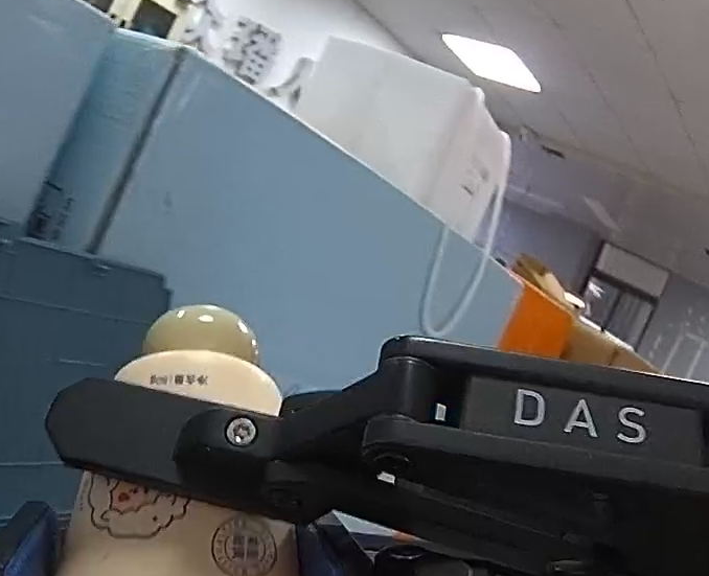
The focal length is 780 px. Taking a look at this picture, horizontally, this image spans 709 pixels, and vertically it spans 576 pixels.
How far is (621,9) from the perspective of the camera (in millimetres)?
3559

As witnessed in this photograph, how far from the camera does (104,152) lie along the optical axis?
0.284m

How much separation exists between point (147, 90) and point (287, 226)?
11.3 cm

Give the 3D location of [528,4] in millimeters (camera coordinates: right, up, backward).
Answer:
(1025, 1558, -4099)

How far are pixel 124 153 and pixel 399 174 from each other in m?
0.254

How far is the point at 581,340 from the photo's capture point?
2.854 feet

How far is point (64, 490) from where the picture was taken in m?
0.272

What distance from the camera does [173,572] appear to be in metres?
0.111

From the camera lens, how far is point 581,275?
6487 mm

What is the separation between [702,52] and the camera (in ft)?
11.473

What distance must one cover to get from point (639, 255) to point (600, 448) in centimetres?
672.1

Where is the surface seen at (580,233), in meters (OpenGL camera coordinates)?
(1.950, 0.468, -6.482)

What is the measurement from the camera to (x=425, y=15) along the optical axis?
5.088 metres

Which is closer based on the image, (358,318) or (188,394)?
(188,394)

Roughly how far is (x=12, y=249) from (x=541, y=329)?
665mm

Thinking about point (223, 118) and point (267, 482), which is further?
point (223, 118)

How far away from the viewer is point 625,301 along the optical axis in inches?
251.76

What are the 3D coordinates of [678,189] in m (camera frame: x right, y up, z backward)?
(2.566, 0.771, -5.727)

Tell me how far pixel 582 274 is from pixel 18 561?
6700 mm

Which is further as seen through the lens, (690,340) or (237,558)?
(690,340)

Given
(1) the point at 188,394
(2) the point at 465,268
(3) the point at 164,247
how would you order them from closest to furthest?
(1) the point at 188,394, (3) the point at 164,247, (2) the point at 465,268

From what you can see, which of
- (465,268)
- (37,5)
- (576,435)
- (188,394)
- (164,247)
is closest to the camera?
(576,435)

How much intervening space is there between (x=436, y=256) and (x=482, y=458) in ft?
1.371
